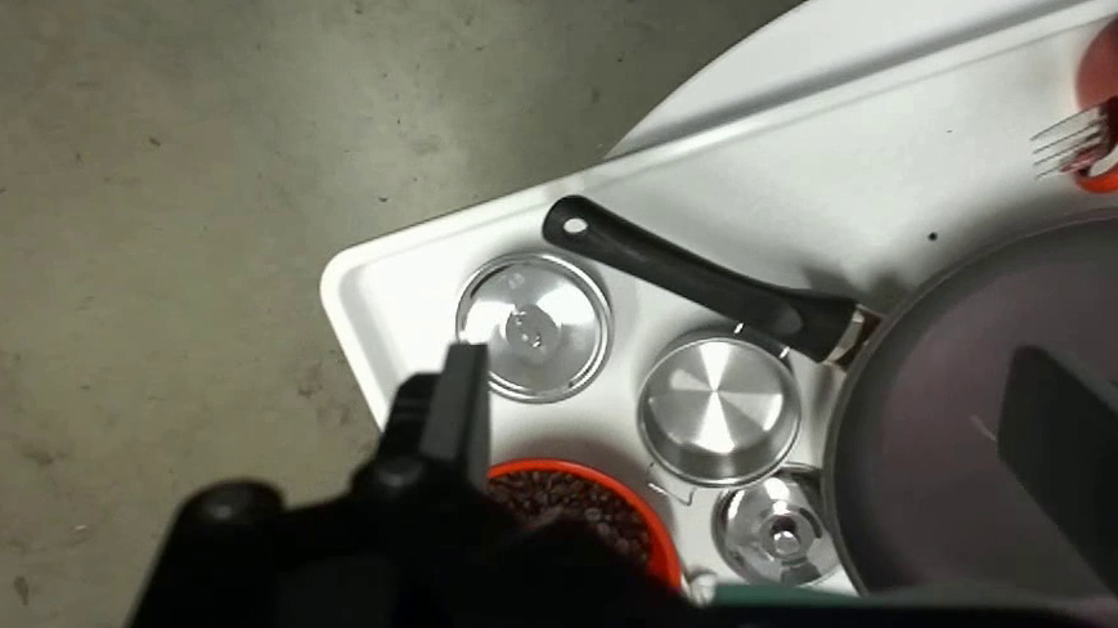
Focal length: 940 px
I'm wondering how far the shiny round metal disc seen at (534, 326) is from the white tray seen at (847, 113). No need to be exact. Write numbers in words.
twenty-two centimetres
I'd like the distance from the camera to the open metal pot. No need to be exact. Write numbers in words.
sixty centimetres
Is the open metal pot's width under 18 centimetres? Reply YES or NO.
YES
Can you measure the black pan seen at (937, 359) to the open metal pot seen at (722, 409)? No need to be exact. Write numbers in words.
thirteen centimetres
